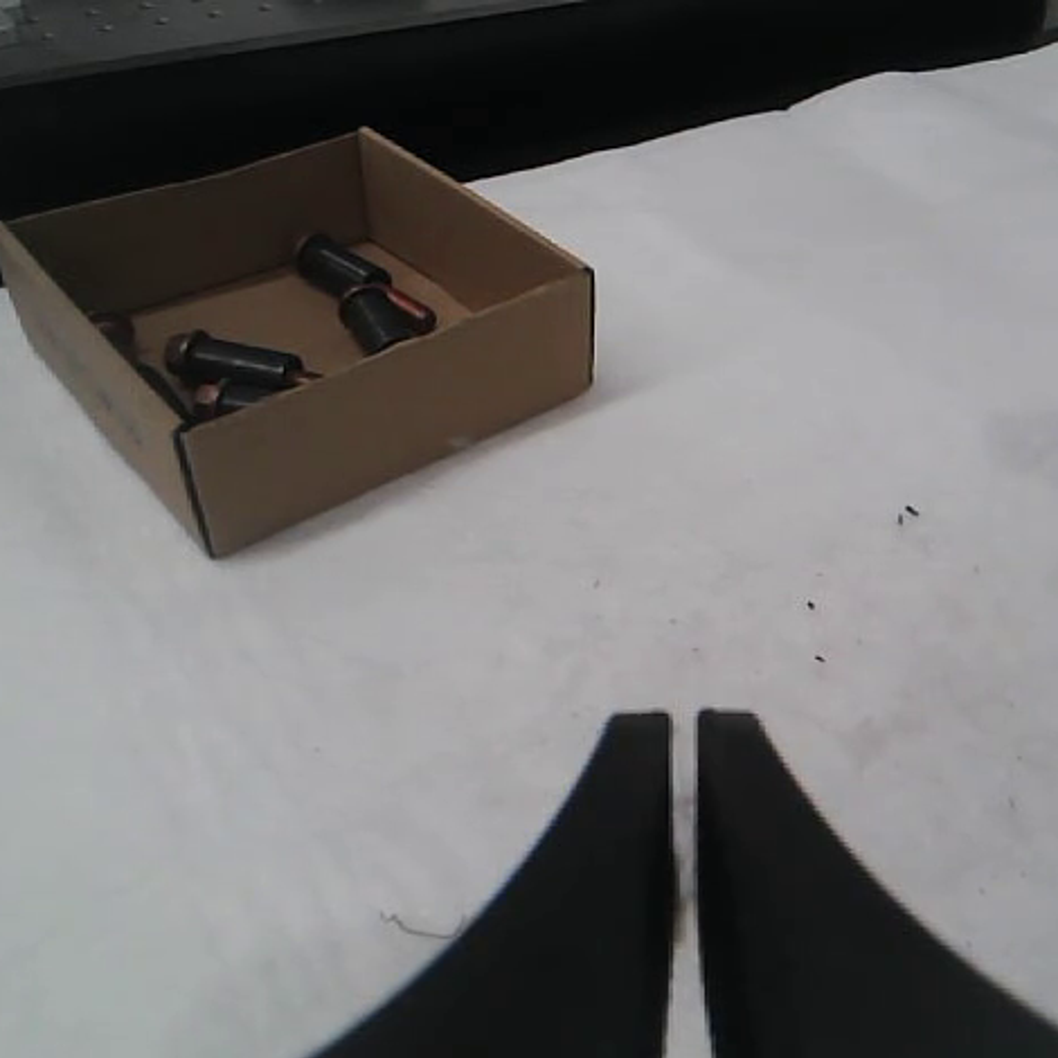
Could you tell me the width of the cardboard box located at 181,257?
156 mm.

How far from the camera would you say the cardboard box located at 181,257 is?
427 mm.

